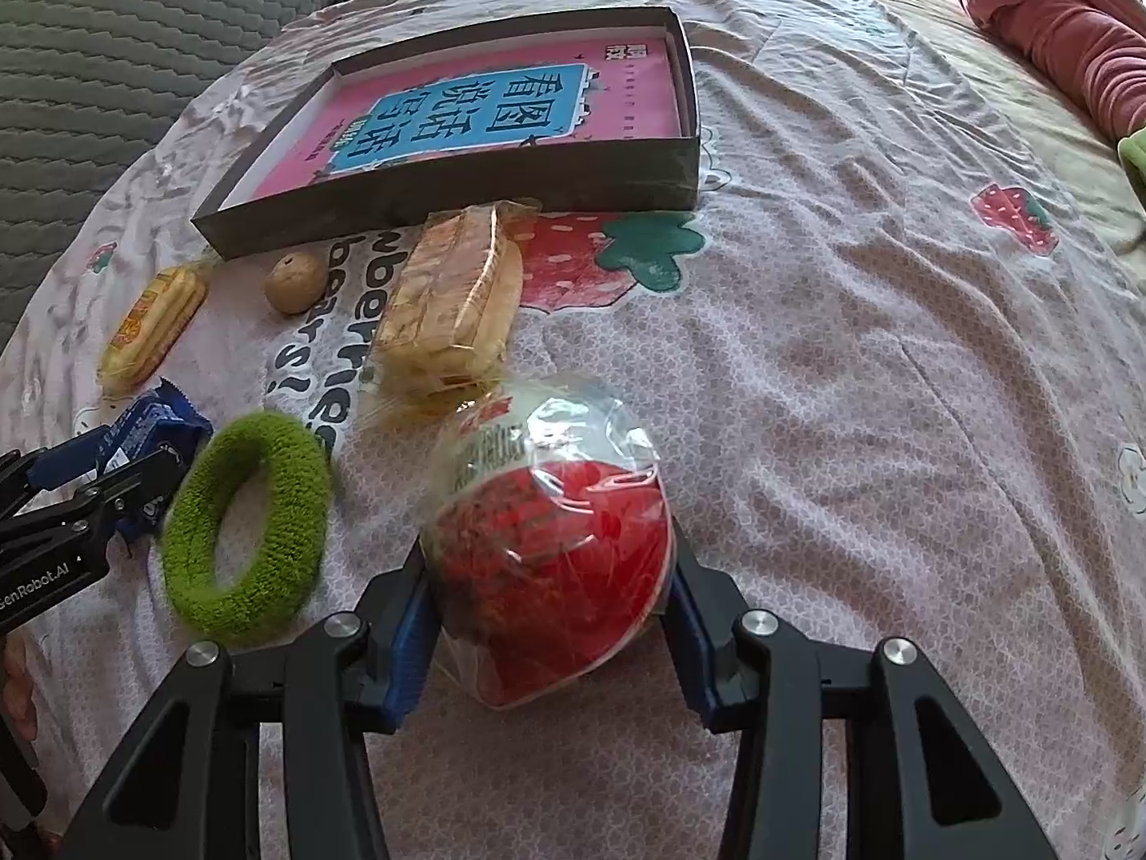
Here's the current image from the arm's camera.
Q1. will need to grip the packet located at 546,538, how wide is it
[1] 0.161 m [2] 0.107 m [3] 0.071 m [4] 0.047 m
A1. 4

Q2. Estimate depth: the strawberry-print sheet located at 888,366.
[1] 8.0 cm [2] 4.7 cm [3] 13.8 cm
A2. 3

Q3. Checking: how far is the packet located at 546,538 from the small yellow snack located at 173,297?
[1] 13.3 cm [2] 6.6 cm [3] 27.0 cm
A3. 3

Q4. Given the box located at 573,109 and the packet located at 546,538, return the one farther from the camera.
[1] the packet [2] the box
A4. 2

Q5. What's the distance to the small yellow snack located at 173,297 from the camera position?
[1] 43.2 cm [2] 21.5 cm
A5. 2

